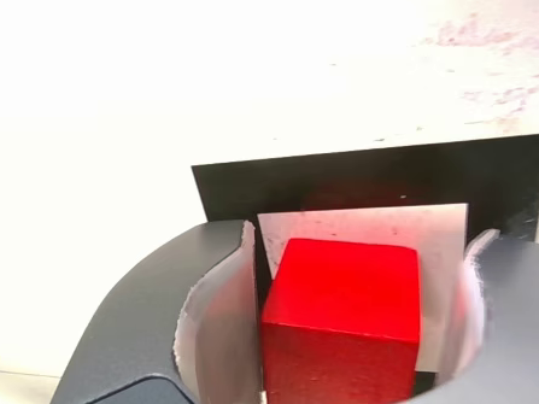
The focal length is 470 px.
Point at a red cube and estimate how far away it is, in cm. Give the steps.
Location: (341, 314)
Edges: (262, 325), (419, 325)
Size in pixels = 419 - 262 = 157 px
Real size ≈ 3.9 cm
Depth = focal length · real size / size in pixels = 470 · 3.9 / 157 = 11.7 cm
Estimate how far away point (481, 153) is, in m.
0.121
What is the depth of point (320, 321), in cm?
12.0
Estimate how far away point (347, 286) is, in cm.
13.1
